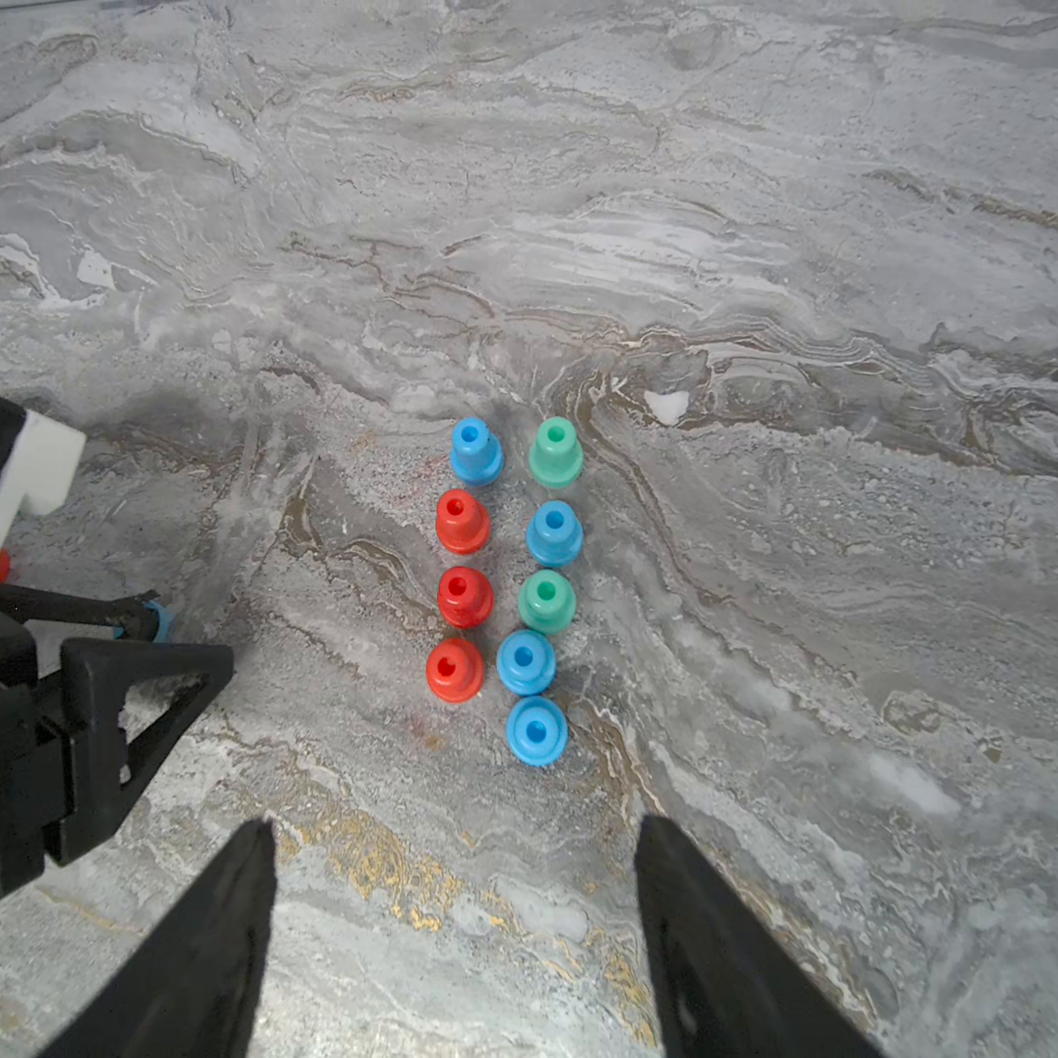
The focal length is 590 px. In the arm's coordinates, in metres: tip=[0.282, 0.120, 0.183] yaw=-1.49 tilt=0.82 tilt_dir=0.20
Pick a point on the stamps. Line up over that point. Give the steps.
Stamps: at (465, 596)
Going straight down, the gripper lands at: (513, 788)
Error right in the image ≈ -0.017 m
Error up in the image ≈ 0.071 m
Image right, in the arm's axes = (cos(yaw), sin(yaw)) = (cos(-1.49), sin(-1.49)) = (0.081, -0.997)
Image up, in the arm's axes = (-sin(yaw), cos(yaw)) = (0.997, 0.081)
Move = error right · image right + error up · image up = -0.017 · (0.081, -0.997) + 0.071 · (0.997, 0.081) = (0.069, 0.023) m
Goal = tip + move = (0.282, 0.120) + (0.069, 0.023) = (0.351, 0.143) m
Distance to move = √(0.069² + 0.023²) = 0.073 m
Lined up before the move (within 0.02 m)? 0.073 ≥ 0.02, so no
